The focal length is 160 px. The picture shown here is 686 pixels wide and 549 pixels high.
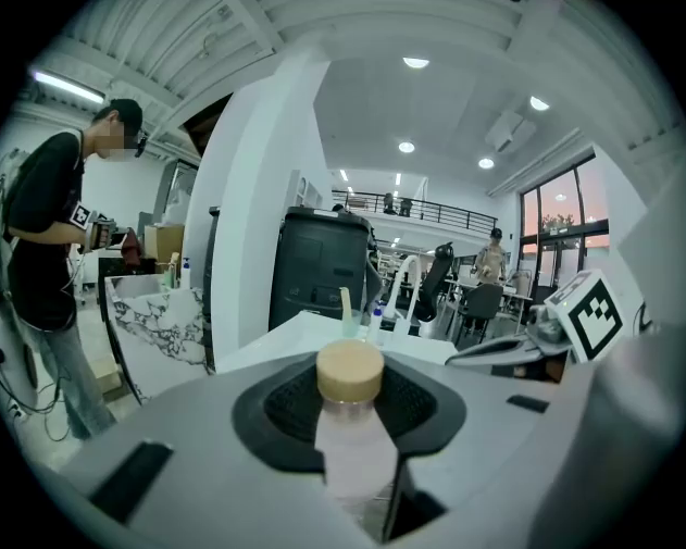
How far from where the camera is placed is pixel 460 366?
0.466 ft

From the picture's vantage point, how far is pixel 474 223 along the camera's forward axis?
5.085 meters

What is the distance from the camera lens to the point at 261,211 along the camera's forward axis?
25.94 inches

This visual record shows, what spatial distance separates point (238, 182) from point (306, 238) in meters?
0.432

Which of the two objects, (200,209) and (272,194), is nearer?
(272,194)

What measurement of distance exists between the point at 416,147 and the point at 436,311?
535.8cm

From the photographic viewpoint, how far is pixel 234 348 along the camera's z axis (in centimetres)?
65.9

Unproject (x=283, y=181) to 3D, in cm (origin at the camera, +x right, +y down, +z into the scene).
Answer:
(-30.7, -47.5, 74.1)

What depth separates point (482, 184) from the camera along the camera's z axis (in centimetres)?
437.1

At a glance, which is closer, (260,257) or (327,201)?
(260,257)

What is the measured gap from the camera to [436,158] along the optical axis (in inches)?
166.82

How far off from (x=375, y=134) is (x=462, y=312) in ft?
17.771

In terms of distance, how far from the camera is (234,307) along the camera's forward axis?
63.6 centimetres

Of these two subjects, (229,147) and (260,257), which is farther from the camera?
(229,147)

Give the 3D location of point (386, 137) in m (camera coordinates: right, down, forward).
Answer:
(1.336, -4.279, 4.102)

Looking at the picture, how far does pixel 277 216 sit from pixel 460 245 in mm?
6662

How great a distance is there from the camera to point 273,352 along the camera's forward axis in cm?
42.0

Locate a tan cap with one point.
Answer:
(351, 371)
